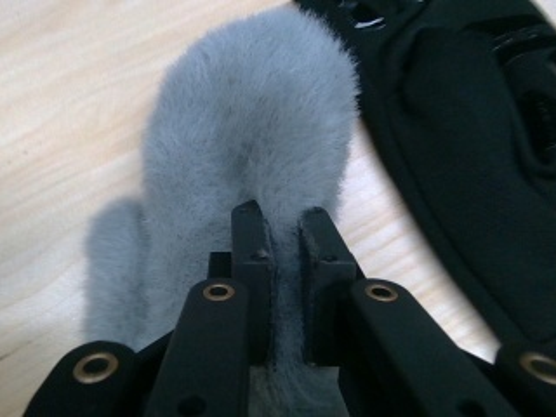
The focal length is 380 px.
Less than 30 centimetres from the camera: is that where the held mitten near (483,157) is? Yes
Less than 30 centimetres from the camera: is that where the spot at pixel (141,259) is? Yes
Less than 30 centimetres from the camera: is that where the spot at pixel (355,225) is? Yes
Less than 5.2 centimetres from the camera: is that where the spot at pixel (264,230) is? No
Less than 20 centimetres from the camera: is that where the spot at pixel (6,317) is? Yes
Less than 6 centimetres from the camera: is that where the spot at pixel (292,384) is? No
